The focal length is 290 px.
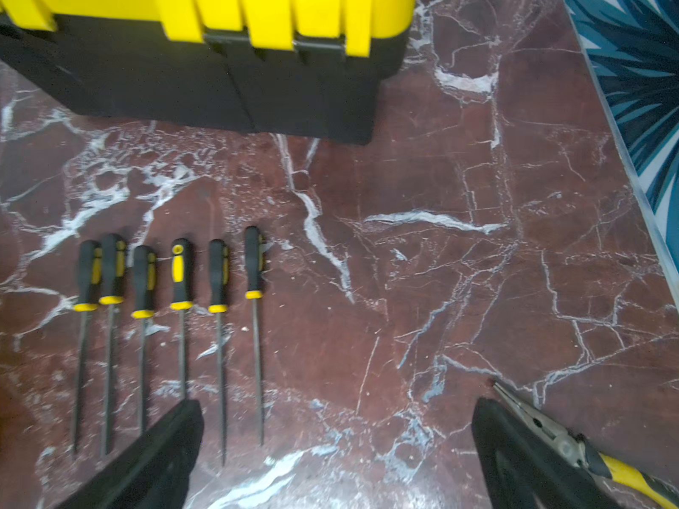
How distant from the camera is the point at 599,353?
24.2cm

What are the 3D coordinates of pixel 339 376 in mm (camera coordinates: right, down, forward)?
(0, 97, 246)

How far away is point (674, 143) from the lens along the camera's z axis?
28.5cm

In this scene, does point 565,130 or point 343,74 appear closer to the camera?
point 343,74

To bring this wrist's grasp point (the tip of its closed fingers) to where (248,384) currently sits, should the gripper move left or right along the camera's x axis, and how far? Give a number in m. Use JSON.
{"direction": "left", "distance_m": 0.078}

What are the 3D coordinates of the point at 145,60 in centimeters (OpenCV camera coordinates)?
(-14.9, -13.9, 21.6)

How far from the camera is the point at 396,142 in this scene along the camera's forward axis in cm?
29.3

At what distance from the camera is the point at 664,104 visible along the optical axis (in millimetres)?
293

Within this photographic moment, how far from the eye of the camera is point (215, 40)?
16.4cm

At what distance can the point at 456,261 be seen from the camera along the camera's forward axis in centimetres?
26.4

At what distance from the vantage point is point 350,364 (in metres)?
0.248

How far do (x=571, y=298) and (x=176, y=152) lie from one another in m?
0.404

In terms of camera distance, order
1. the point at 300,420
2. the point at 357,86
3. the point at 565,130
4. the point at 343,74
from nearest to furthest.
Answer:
the point at 343,74 → the point at 357,86 → the point at 300,420 → the point at 565,130

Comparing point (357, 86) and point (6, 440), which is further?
point (6, 440)

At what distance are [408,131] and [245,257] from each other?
0.201 metres

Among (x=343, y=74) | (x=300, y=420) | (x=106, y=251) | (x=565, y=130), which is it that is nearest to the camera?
(x=343, y=74)

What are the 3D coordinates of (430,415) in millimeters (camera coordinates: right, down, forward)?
(75, 123, 237)

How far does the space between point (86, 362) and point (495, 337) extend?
0.365 m

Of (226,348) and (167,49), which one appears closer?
(167,49)

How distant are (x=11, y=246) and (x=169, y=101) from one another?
217 millimetres

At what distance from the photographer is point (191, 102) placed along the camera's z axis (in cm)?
26.3

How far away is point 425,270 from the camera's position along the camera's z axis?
0.263 meters

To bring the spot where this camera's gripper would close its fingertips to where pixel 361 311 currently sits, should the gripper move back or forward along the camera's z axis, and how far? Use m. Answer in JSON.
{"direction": "forward", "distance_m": 0.162}

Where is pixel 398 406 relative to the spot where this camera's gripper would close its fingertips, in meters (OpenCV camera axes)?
(0.050, 0.068, 0.143)

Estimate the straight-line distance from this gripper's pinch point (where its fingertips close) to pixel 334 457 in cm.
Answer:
17.2

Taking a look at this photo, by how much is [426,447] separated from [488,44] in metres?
0.382

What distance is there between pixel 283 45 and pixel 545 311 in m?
0.278
